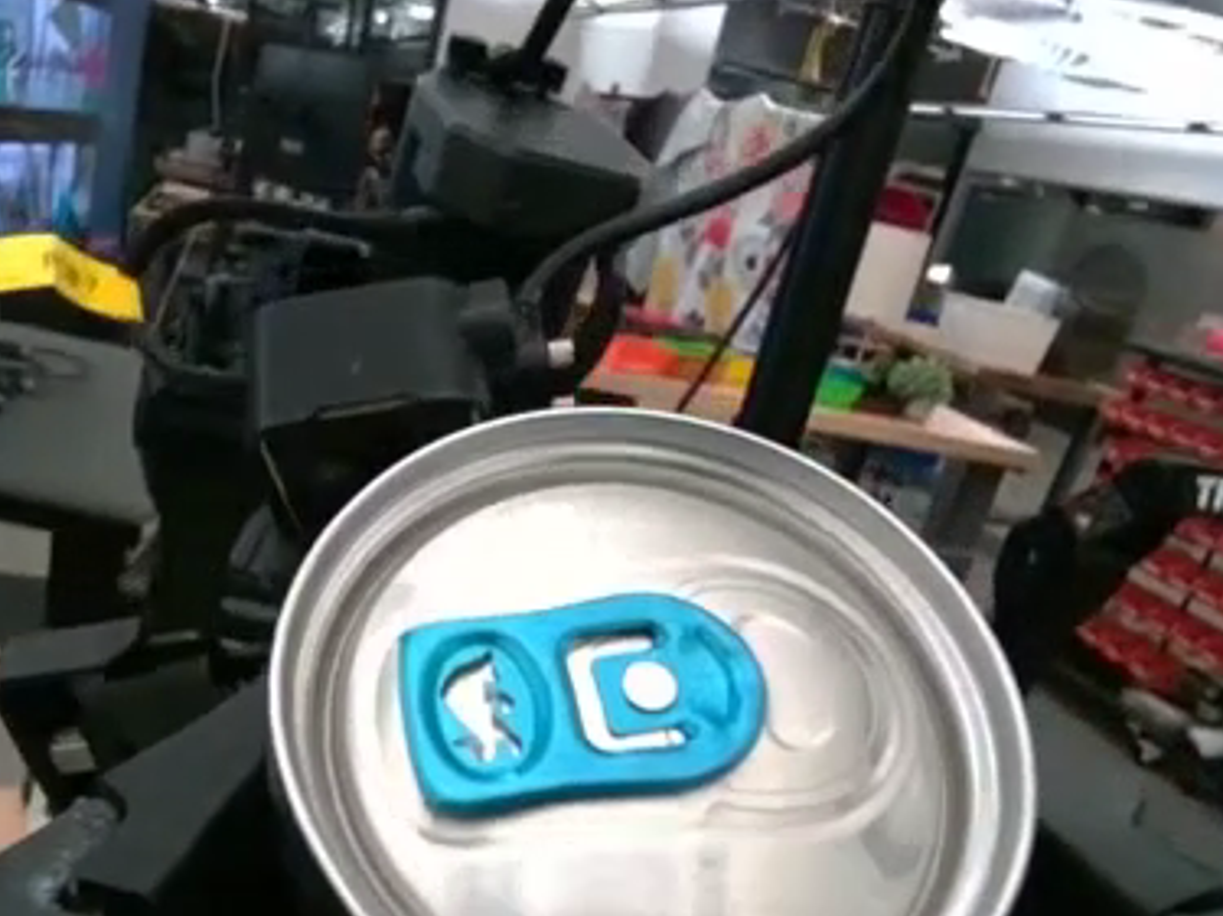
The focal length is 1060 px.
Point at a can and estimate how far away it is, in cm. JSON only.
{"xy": [653, 767], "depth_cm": 7.7}
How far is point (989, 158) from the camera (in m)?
5.04
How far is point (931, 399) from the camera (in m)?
2.55
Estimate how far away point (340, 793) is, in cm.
7.7
